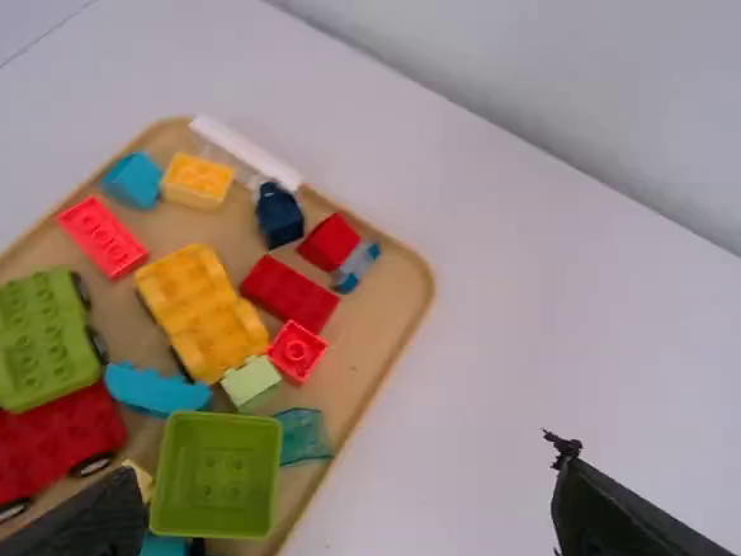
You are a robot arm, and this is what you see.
How far is the small yellow block at (x=196, y=182) from the end of the gripper fingers?

Approximately 32.7 centimeters.

How far is the flat red block at (x=291, y=291) from the end of the gripper fingers?

Approximately 26.0 centimeters.

How far is the blue block at (x=133, y=179) from the end of the gripper fingers?

Approximately 33.4 centimeters.

